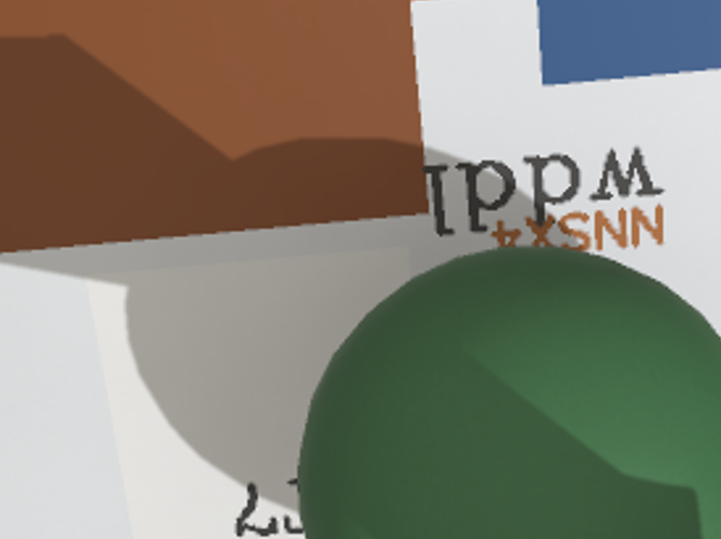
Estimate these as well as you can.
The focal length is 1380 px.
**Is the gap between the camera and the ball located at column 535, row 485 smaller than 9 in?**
yes

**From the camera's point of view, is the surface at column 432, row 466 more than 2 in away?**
yes

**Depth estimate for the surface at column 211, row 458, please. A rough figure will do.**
From where the picture was taken, the surface at column 211, row 458 is about 8 in away.

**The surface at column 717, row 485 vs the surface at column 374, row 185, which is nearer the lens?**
The surface at column 717, row 485 and the surface at column 374, row 185 differ in depth, and the closer of them is the surface at column 717, row 485.

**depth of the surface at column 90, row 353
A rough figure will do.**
The image puts the surface at column 90, row 353 at a depth of 8 in.

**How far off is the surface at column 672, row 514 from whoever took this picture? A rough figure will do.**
The camera sees the surface at column 672, row 514 at a depth of 6 in.

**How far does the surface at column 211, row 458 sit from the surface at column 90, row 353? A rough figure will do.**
The direct distance between the surface at column 90, row 353 and the surface at column 211, row 458 works out to 1 in.

